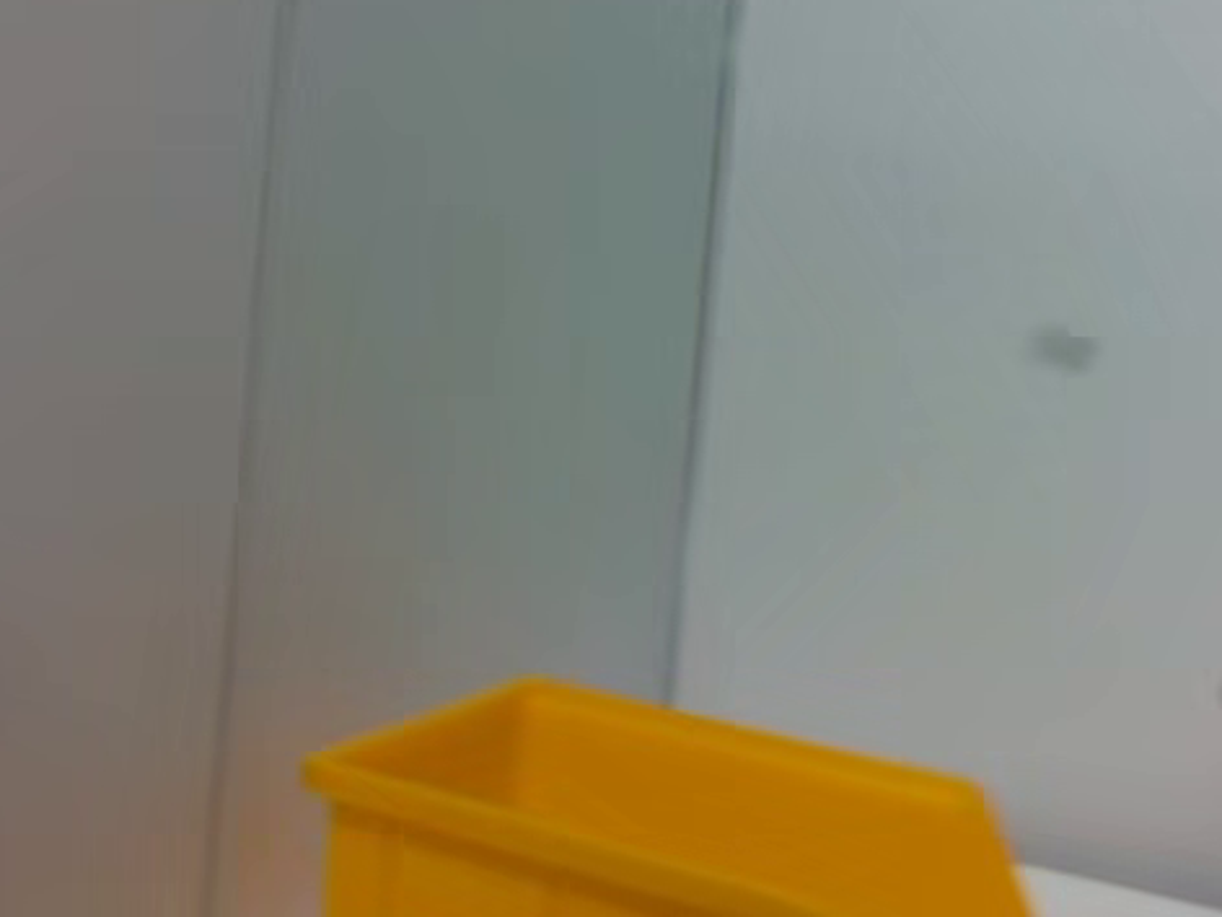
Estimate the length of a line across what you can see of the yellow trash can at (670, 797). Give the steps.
Real size ≈ 21.8 cm
Opposite edges: (322, 797), (985, 797)
Size in the image = 985 - 322 = 663 px
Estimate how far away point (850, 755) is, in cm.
55.6
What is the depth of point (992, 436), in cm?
83.8
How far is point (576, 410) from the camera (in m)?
0.765
